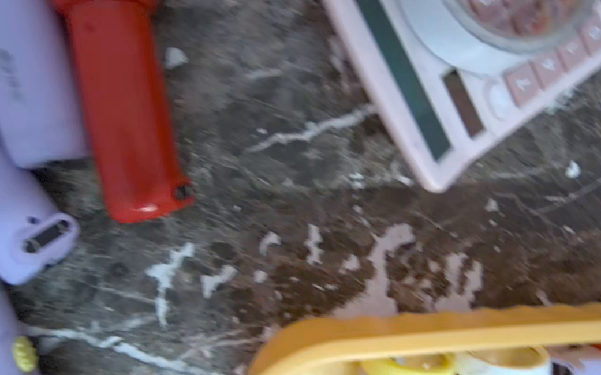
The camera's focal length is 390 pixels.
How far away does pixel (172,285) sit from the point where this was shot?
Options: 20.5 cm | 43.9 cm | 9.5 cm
20.5 cm
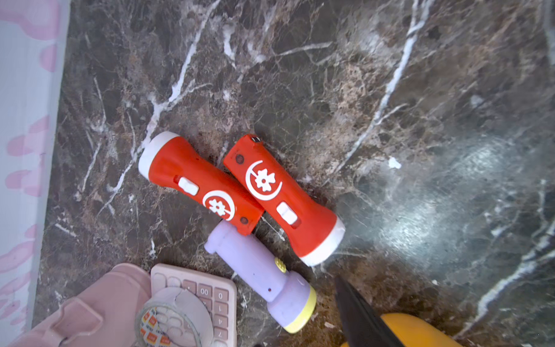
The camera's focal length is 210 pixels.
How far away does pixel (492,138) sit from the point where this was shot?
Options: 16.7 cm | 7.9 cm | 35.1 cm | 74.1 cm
16.7 cm
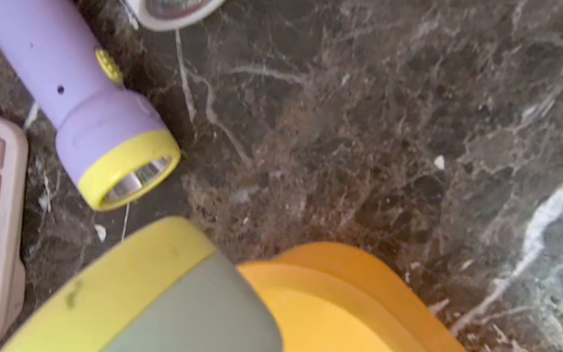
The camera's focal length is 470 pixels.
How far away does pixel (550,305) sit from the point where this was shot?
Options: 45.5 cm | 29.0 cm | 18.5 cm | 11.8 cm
18.5 cm
